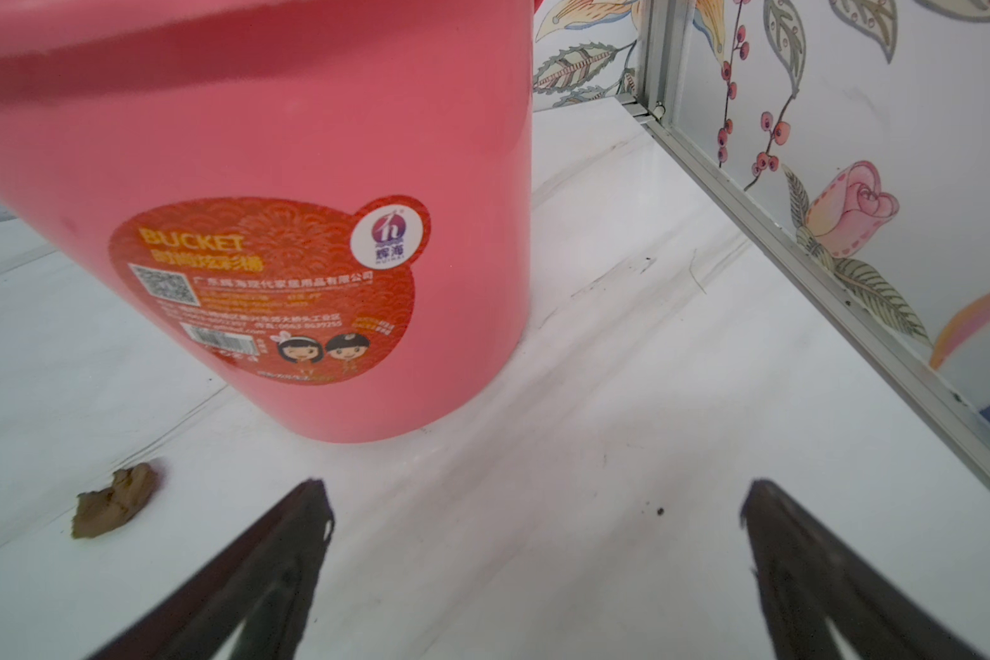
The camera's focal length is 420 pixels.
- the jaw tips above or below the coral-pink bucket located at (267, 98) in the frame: Below.
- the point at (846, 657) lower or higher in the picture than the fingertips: Lower.
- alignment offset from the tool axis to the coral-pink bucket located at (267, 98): Left 0.058 m and up 0.077 m.
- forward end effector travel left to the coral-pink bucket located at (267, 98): 0.033 m.
